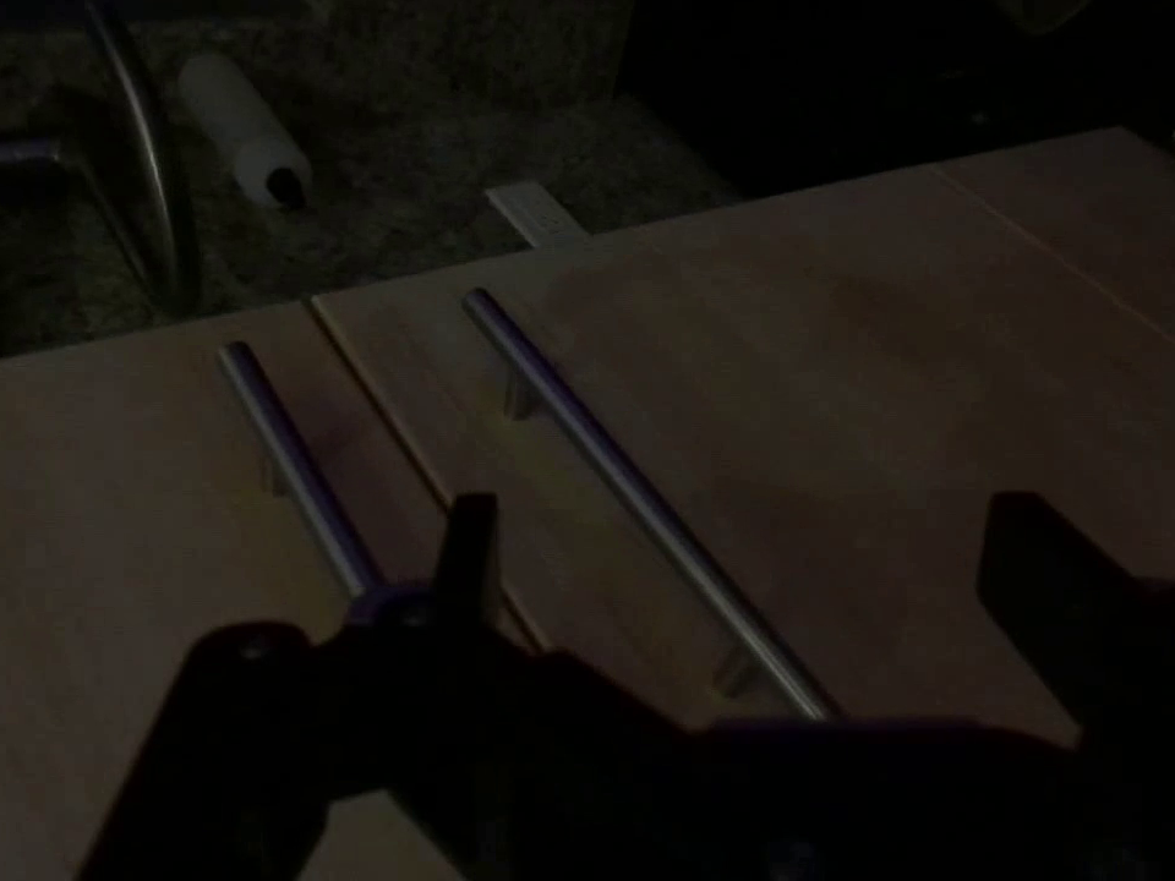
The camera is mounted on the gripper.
**Question:** The white bottle less wide than 3 cm? (yes/no)
**Answer:** No

**Question:** depth check: the handle seen at x=533, y=371 vs the white bottle, which is farther
**Answer:** white bottle

**Question:** The handle seen at x=533, y=371 from the white bottle seen at x=272, y=169, distance (cm)? Leave out the unit.
**Answer:** 56.1

**Question:** Tell me the distance from the viewpoint to the faucet. [cm] Leave out the unit.
**Answer:** 76.5

